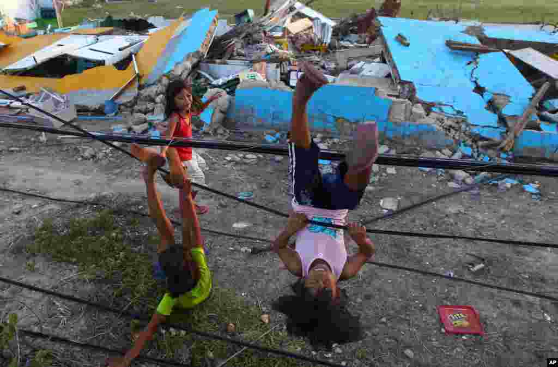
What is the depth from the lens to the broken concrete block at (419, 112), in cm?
682.4
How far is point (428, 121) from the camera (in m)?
6.785
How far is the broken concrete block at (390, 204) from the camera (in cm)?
553.1
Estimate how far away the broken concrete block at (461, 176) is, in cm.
609.8
